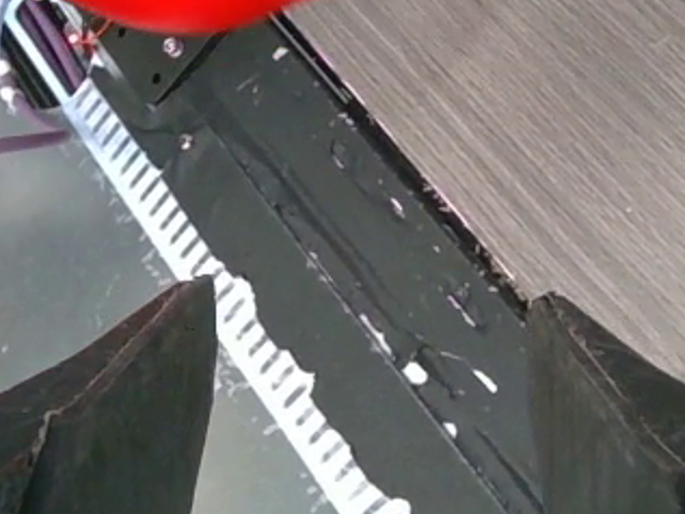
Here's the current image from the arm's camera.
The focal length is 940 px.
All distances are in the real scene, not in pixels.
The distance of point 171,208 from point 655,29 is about 26.4 centimetres.
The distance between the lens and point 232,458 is 47.5 centimetres.
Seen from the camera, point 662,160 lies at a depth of 38.2 centimetres.
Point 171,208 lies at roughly 50.7 centimetres from the camera.
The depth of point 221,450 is 47.9 centimetres.
